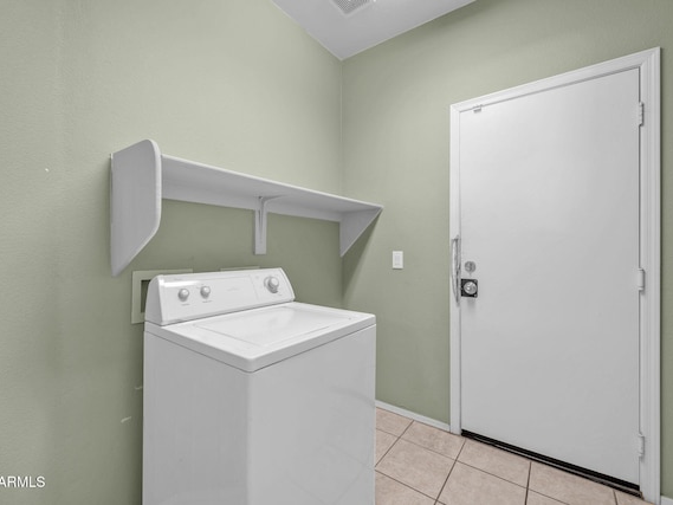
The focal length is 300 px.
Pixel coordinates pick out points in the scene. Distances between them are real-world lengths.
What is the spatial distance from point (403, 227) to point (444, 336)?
754 millimetres

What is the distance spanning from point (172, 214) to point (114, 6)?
2.64ft

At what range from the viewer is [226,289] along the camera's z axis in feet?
4.24

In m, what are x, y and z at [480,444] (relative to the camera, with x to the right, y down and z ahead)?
(0.85, 1.12, 1.73)

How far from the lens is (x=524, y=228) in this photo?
160 centimetres

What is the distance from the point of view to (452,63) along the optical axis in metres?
1.83

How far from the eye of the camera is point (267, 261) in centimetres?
174

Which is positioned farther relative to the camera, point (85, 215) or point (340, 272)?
point (340, 272)

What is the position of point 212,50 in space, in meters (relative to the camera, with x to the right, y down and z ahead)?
(-0.61, -1.00, 1.46)

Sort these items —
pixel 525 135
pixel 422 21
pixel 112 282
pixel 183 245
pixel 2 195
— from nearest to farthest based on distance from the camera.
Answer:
pixel 2 195, pixel 112 282, pixel 183 245, pixel 525 135, pixel 422 21

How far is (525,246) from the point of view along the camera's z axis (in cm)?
160

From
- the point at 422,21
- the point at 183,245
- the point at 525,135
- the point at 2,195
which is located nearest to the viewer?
the point at 2,195

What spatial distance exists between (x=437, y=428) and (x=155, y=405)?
1644 mm

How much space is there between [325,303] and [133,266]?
1.26 metres

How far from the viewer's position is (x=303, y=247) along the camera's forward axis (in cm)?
197

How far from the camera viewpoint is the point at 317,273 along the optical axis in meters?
2.08

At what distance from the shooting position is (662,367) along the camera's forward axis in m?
1.30

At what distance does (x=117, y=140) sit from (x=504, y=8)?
6.83ft

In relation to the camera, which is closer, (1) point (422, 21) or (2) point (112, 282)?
(2) point (112, 282)

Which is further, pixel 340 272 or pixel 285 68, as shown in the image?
pixel 340 272

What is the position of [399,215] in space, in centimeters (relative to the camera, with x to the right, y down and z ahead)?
(44, -25, 205)

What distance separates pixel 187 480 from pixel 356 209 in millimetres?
1726

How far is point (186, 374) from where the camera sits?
927 mm
